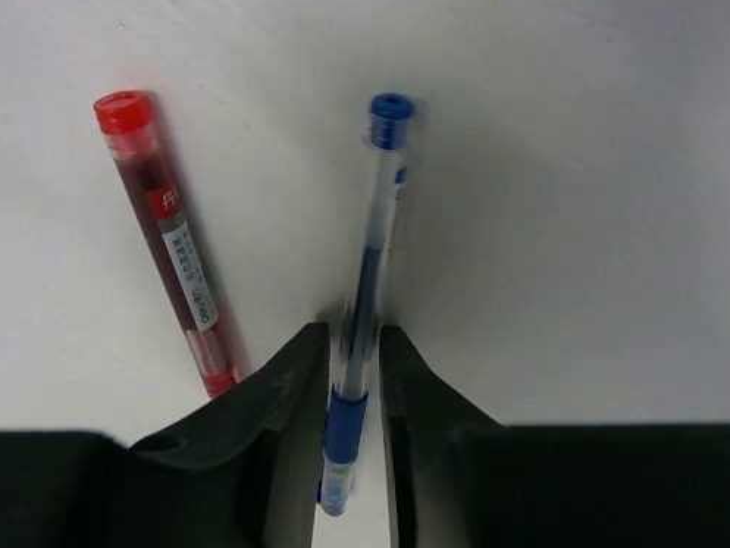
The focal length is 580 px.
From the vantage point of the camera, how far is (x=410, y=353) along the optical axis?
4.65 inches

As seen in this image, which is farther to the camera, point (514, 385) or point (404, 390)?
point (514, 385)

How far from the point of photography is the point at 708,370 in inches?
5.70

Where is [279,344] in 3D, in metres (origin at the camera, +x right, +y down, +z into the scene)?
(-0.023, 0.019, 0.154)

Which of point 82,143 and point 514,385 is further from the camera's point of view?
point 514,385

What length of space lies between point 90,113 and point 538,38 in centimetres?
8.8

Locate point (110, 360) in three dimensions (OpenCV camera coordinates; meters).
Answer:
(-0.073, 0.025, 0.166)

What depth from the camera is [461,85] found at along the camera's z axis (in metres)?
0.105

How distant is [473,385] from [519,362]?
0.015 metres

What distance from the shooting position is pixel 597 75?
10.1 cm

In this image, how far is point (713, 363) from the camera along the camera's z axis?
14.3 centimetres

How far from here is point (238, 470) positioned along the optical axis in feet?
0.208

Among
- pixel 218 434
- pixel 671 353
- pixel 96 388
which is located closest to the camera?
pixel 218 434

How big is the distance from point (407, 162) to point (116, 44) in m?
0.059

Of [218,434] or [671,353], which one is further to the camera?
[671,353]

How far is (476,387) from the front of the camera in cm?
15.8

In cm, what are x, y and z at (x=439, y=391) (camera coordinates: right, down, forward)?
(1.3, 2.0, 9.6)

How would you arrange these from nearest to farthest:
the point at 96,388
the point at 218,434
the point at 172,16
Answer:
1. the point at 218,434
2. the point at 172,16
3. the point at 96,388

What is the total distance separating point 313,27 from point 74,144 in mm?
58

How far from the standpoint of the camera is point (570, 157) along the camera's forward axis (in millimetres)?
112

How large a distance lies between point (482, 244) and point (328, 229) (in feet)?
0.113

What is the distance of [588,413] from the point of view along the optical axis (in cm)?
16.0

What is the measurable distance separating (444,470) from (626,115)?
0.087 m
